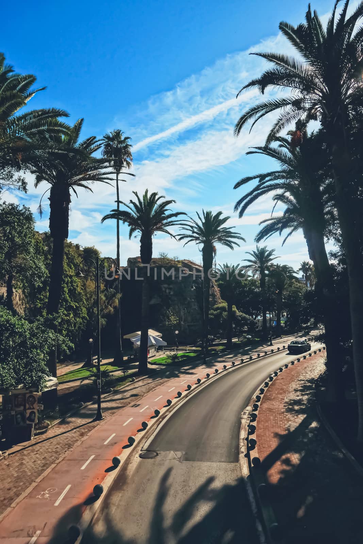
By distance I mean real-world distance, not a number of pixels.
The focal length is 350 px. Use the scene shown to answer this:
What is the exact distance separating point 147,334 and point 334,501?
22.6 m

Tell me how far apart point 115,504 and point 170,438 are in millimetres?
5654

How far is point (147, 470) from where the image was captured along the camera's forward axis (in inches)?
496

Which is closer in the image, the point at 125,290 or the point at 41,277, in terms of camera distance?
the point at 41,277

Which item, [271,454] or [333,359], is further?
[333,359]

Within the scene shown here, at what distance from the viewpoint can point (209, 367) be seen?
1291 inches

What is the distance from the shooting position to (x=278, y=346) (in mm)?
47469

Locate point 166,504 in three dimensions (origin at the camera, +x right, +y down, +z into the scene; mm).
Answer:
(-429, 6813, 10211)

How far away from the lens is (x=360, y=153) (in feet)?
51.6

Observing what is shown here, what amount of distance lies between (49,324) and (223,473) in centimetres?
1108

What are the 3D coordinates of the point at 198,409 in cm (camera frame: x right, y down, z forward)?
(98, 793, 2012)

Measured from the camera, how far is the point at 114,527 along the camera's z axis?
30.2ft

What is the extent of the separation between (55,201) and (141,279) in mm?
33679

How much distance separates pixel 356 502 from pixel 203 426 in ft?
28.3

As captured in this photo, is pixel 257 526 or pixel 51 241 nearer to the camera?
pixel 257 526

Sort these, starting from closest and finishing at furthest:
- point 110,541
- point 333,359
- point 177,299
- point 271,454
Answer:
1. point 110,541
2. point 271,454
3. point 333,359
4. point 177,299

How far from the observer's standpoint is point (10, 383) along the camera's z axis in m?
13.5

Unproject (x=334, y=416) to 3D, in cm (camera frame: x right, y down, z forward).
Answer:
(721, 681, 1641)

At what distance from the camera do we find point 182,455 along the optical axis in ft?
45.2

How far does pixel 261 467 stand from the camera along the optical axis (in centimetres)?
1202

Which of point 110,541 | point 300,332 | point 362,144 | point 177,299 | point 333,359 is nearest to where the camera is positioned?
point 110,541

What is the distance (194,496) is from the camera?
10.5 metres

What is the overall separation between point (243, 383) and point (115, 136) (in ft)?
91.8
